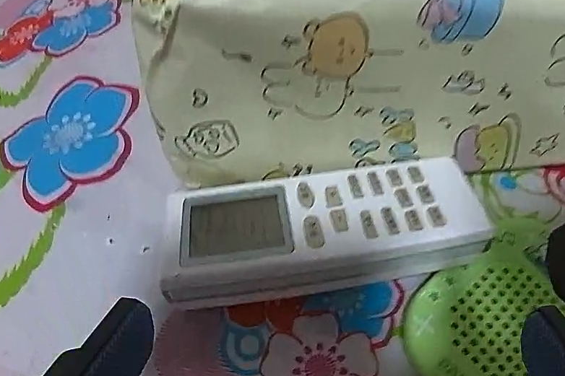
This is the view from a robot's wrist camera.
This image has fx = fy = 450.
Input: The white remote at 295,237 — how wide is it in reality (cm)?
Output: 4.4 centimeters.
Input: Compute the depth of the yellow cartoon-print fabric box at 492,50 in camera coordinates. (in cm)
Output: 14.0 centimeters.
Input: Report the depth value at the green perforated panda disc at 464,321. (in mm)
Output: 151 millimeters.
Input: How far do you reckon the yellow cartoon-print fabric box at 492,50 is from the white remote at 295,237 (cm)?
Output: 9.2 centimeters.
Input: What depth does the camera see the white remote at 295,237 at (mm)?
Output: 150 millimeters.
